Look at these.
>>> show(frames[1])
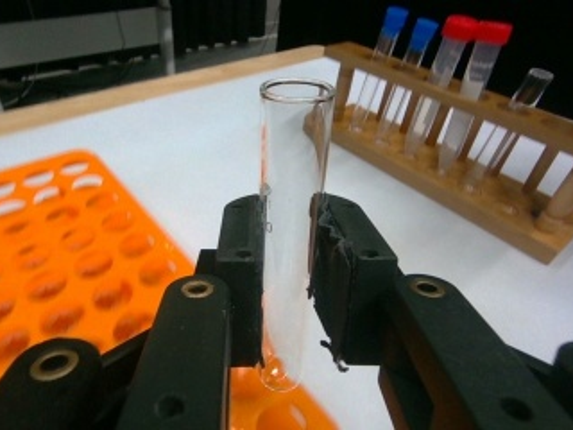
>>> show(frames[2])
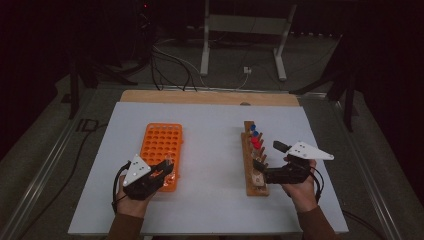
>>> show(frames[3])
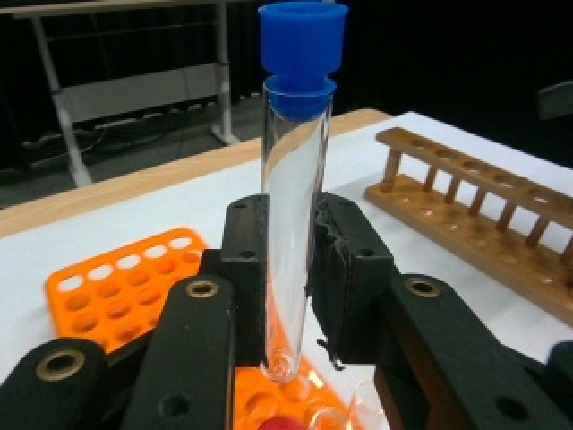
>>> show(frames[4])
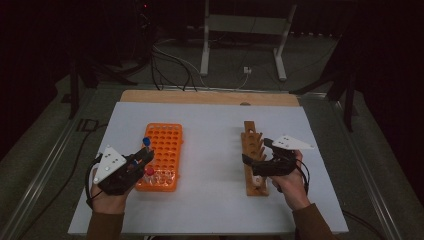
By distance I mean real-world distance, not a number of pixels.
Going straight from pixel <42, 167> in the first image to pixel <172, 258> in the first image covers 0.12 m.
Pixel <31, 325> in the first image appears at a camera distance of 0.15 m.
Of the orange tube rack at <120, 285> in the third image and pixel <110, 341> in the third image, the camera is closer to pixel <110, 341> in the third image.
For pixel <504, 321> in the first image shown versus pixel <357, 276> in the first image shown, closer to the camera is pixel <357, 276> in the first image shown.
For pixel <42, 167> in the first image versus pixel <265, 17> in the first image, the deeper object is pixel <265, 17> in the first image.
